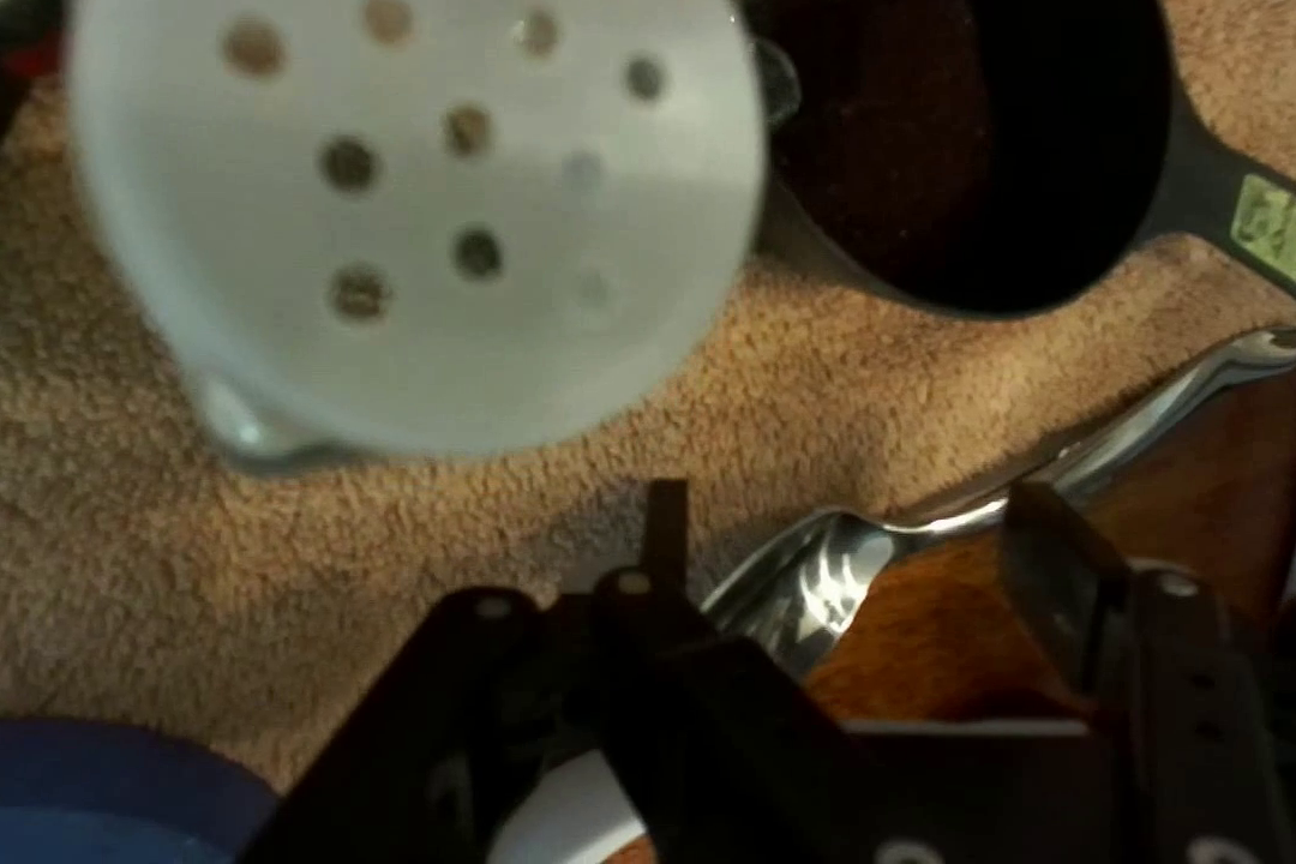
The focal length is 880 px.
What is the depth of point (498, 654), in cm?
10.5
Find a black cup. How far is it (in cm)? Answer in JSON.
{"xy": [1062, 181], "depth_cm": 17.8}
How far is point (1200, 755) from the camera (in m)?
0.08
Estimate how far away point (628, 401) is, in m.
0.06
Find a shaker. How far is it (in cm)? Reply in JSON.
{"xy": [425, 360], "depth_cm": 5.3}
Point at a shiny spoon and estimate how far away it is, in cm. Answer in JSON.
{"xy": [833, 570], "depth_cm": 18.7}
